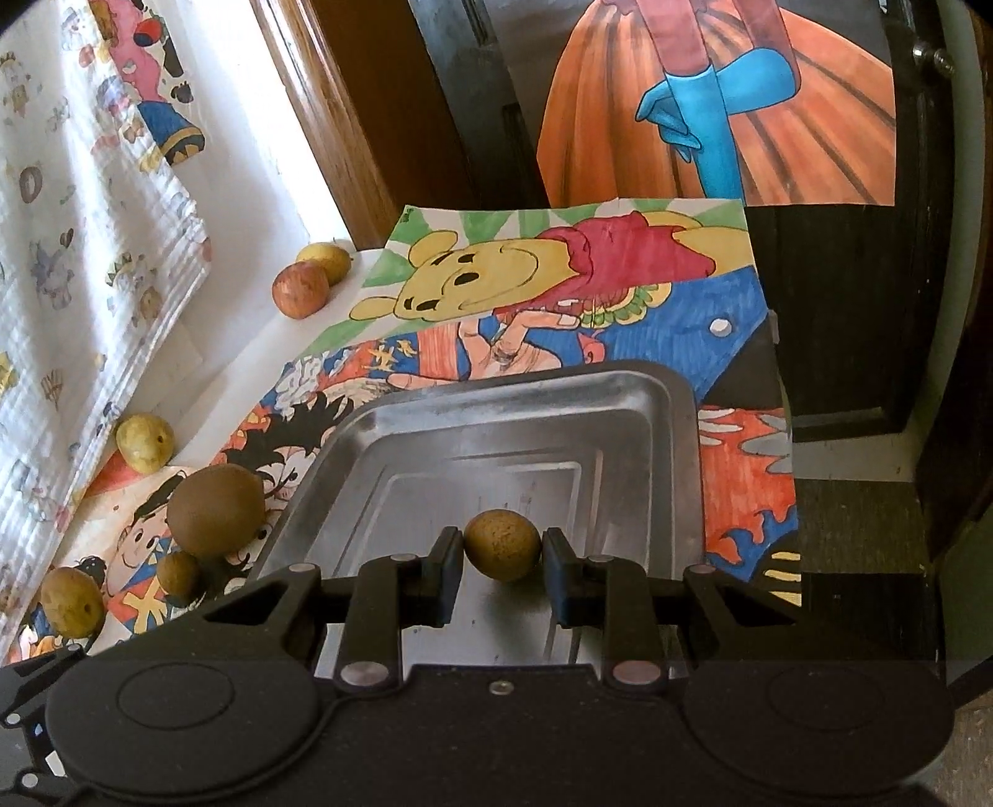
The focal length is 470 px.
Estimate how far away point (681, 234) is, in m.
0.352
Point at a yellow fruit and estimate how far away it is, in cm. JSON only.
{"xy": [146, 444], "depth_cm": 31.5}
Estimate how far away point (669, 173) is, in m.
0.579
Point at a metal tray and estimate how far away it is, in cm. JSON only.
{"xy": [594, 452], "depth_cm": 20.3}
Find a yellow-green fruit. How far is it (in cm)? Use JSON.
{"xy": [501, 539], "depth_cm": 13.4}
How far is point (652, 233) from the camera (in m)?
0.365
